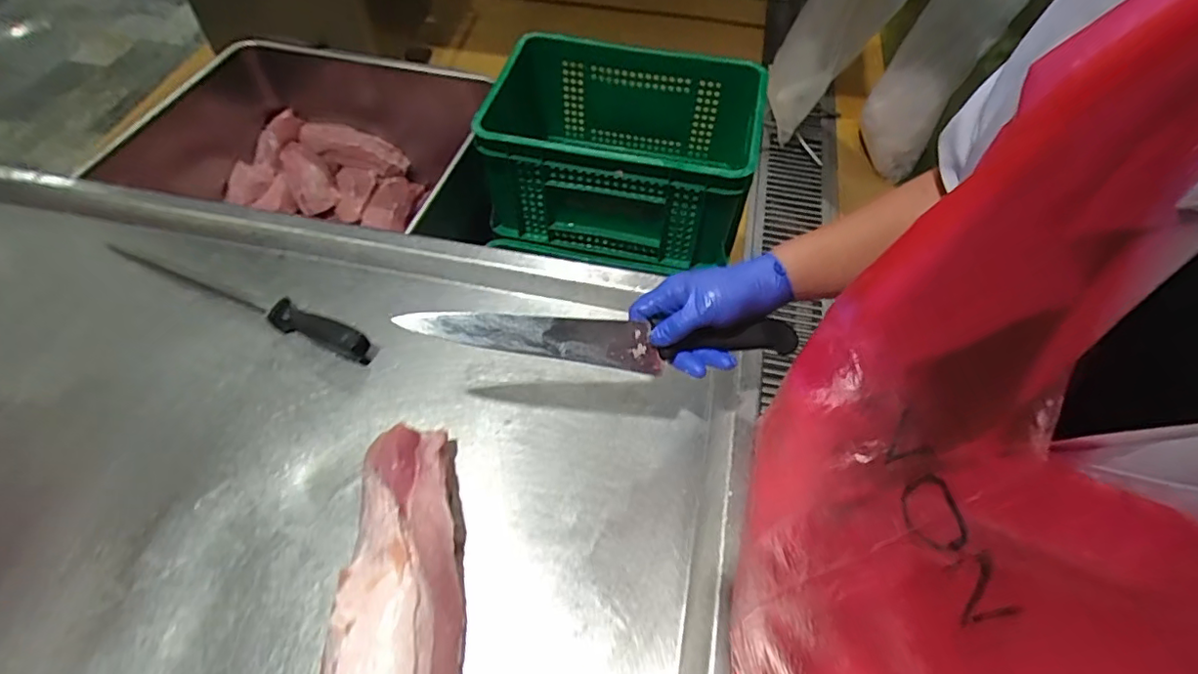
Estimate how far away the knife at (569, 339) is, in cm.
52.6
